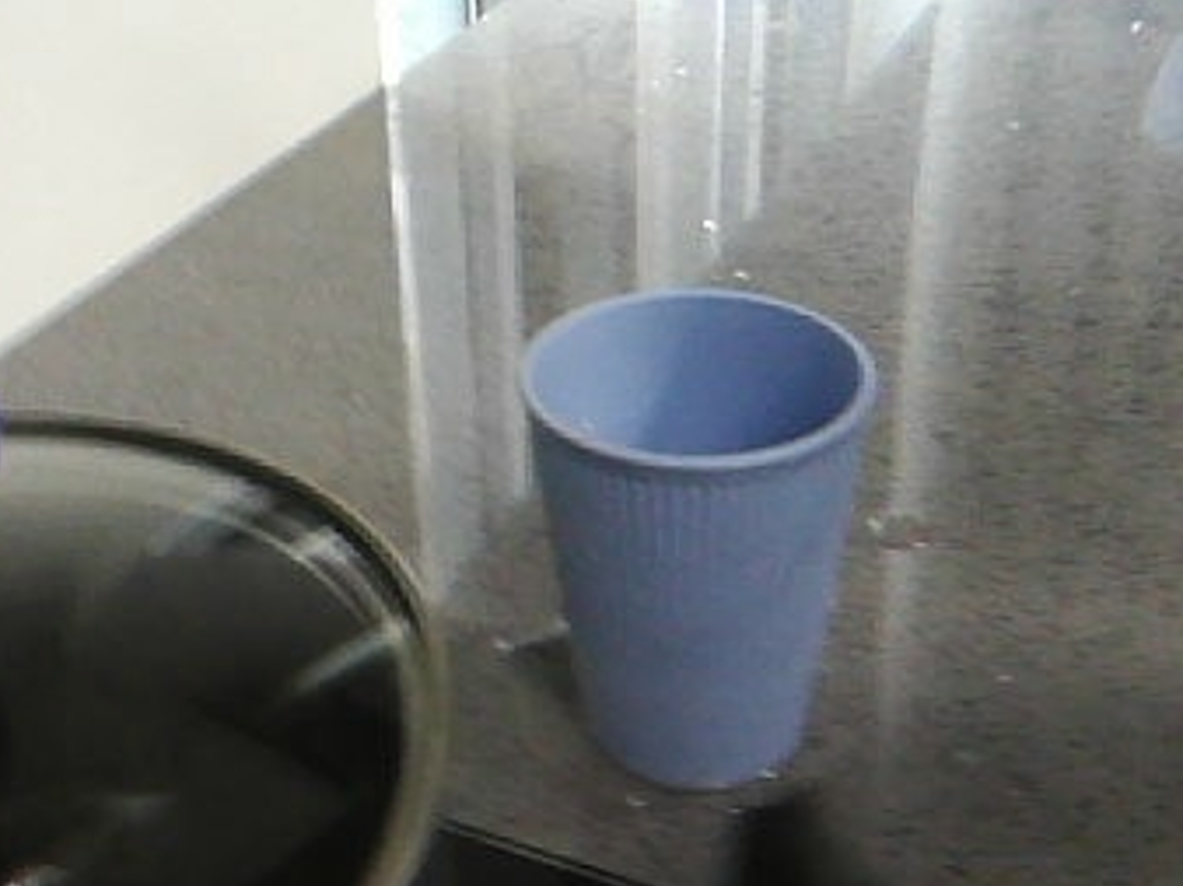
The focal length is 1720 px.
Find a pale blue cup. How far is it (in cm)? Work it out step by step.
Pixel: (694, 414)
Opposite edges: (626, 765), (716, 293)
Size in pixels = √((716 − 626)² + (765 − 293)²) = 481 px
Actual size ≈ 12.2 cm
Distance = focal length × actual size / size in pixels = 1720 × 12.2 / 481 = 43.6 cm
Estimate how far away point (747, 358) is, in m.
0.441
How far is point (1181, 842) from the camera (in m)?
0.413
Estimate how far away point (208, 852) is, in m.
0.232
